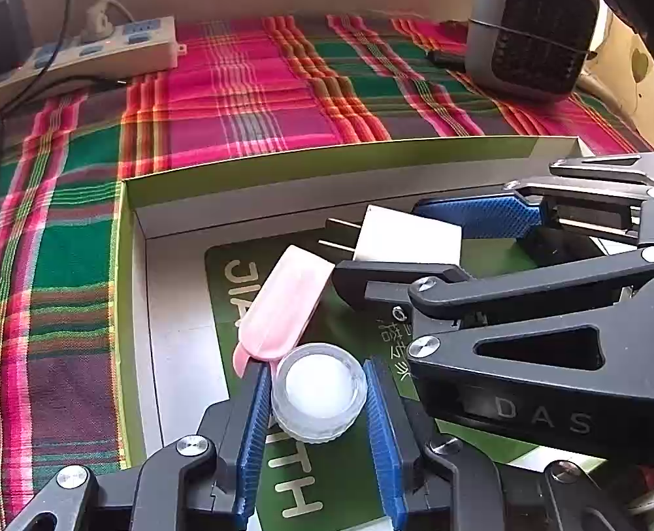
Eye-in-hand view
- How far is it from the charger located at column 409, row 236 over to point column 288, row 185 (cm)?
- 5.4 centimeters.
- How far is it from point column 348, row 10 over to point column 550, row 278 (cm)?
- 41.9 centimeters.
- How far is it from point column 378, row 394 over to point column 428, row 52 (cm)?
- 35.6 centimeters.
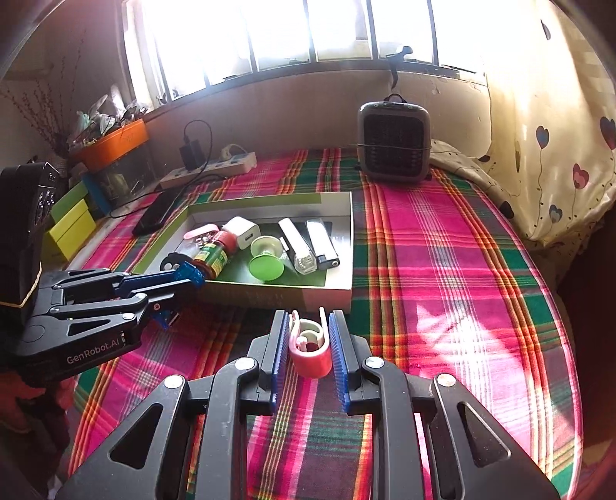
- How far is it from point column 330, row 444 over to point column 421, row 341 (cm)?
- 10.4 centimeters.
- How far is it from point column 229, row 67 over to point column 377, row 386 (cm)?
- 66.2 centimeters.
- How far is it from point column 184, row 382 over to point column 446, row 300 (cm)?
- 20.8 centimeters.
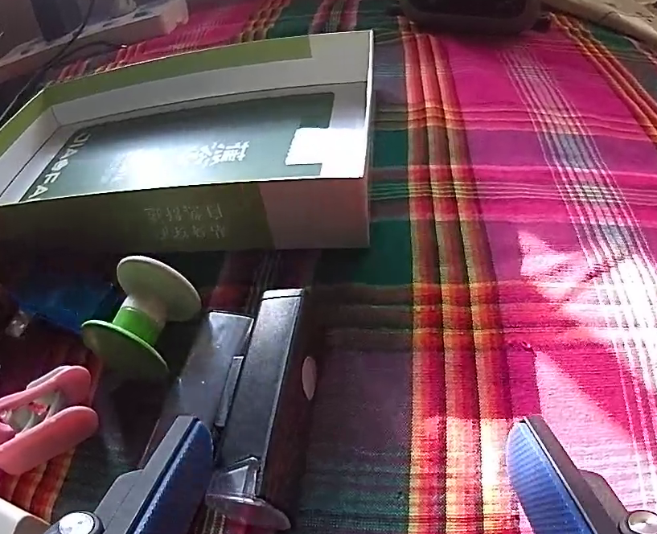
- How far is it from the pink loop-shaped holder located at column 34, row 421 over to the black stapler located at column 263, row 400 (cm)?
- 8.5 centimeters.
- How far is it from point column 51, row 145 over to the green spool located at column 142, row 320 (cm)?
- 22.8 centimeters.
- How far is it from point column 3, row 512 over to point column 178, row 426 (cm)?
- 7.3 centimeters.
